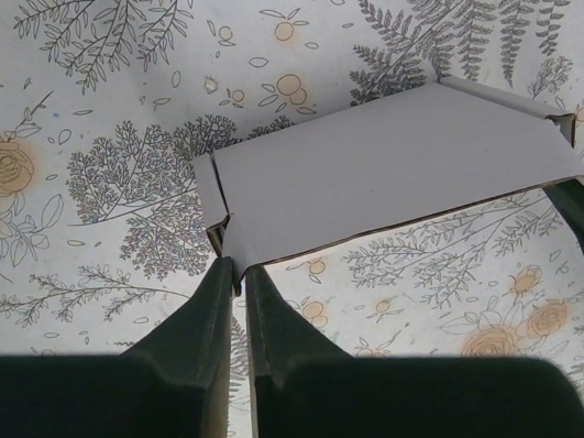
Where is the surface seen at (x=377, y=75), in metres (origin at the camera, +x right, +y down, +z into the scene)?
(0.041, -0.069, 0.230)

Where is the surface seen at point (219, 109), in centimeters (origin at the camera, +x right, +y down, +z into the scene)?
(-3.5, -5.2, 22.2)

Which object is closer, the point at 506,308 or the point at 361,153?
the point at 361,153

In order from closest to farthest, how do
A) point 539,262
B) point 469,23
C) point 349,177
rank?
point 349,177, point 469,23, point 539,262

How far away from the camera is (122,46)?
7.94 inches

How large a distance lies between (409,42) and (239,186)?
11.5 centimetres

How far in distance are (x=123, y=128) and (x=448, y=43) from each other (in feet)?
0.52

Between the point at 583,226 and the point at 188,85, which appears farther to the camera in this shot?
the point at 188,85

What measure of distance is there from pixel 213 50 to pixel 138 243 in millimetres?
107

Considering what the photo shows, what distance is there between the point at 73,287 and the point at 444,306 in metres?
0.22

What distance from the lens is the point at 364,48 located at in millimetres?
223

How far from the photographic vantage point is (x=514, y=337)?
0.33 metres

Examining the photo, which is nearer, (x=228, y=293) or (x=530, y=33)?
(x=228, y=293)

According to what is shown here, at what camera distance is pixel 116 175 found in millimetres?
226

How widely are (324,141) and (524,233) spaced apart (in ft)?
0.52

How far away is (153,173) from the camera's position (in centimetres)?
22.9

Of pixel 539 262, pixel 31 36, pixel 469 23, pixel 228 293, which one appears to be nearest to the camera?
pixel 228 293

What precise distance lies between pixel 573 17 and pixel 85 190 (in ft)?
0.83

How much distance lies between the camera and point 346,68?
0.741 feet

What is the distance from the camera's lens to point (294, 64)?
220 mm

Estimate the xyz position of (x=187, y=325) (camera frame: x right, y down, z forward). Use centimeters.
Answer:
(-2.0, 2.1, 9.1)

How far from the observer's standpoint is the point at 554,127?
6.60 inches

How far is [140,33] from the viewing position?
201mm
